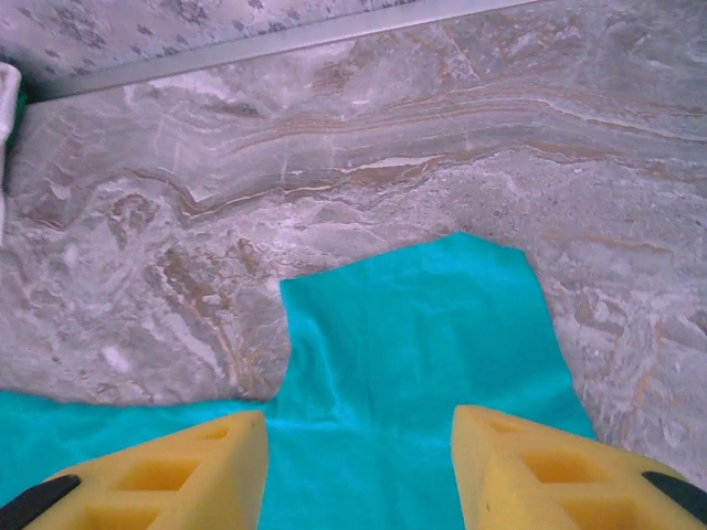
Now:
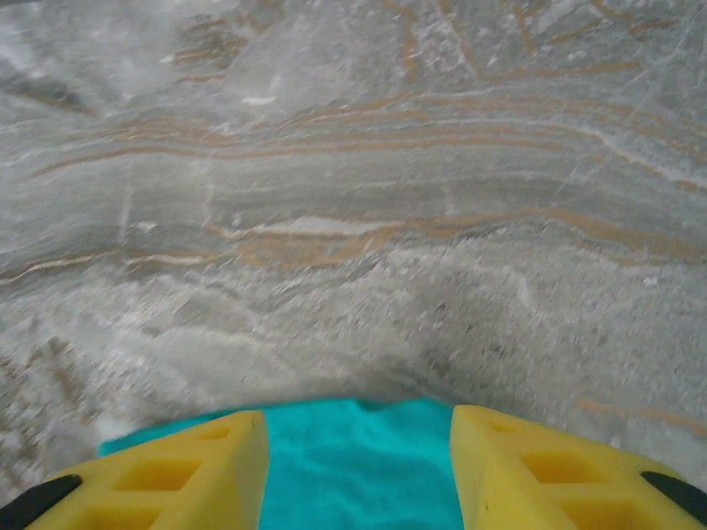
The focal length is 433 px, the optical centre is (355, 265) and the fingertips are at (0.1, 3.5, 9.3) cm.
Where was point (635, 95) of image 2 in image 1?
[564, 80]
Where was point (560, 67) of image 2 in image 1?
[524, 71]
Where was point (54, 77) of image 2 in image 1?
[242, 101]
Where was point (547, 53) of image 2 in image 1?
[517, 65]
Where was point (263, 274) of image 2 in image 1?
[365, 190]
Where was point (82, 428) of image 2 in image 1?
[257, 287]
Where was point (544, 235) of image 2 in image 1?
[519, 154]
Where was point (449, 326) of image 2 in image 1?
[471, 205]
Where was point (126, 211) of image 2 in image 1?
[284, 166]
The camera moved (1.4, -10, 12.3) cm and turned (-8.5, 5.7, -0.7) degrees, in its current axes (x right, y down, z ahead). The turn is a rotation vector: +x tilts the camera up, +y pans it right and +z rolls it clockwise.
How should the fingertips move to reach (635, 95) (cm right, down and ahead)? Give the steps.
Match in image 1: (564, 80)
Lens distortion: small
With the camera's turn undone = (564, 80) rotated by (8.5, -5.7, 0.7) degrees = (529, 11)
Disparity in x = 529 - 635 = -106 px
Pixels from centre = 529 - 355 = 174 px
Depth = (focal length * move right - pixels from centre * move ahead) / disparity = (433 * 1.4 - 174 * 12.3) / (-106) = (606.2 - 2140.2) / (-106) = -1534 / (-106) = 14.5 cm
Right of the camera ~ 9.6 cm
Down from the camera ~ -5.7 cm
From the fingertips = (right, down, depth) - fingertips = (9.6, -5.7, 14.5) - (0.1, 3.5, 9.3) = (9.5, -9.2, 5.2) cm
Between the fingers? no
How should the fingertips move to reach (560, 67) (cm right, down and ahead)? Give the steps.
Match in image 1: (524, 71)
Lens distortion: small
With the camera's turn undone = (524, 71) rotated by (8.5, -5.7, 0.7) degrees = (490, -2)
Disparity in x = 490 - 560 = -70 px
Pixels from centre = 490 - 355 = 135 px
Depth = (focal length * move right - pixels from centre * move ahead) / disparity = (433 * 1.4 - 135 * 12.3) / (-70) = (606.2 - 1660.5) / (-70) = -1054.3 / (-70) = 15.1 cm
Right of the camera = (x - centre x) * depth / focal length = (560 - 355) * 15.1 / 433 = 7.1 cm
Down from the camera = (y - centre y) * depth / focal length = (67 - 265) * 15.1 / 433 = -6.9 cm
From the fingertips = (right, down, depth) - fingertips = (7.1, -6.9, 15.1) - (0.1, 3.5, 9.3) = (7.0, -10.4, 5.8) cm
Between the fingers? no
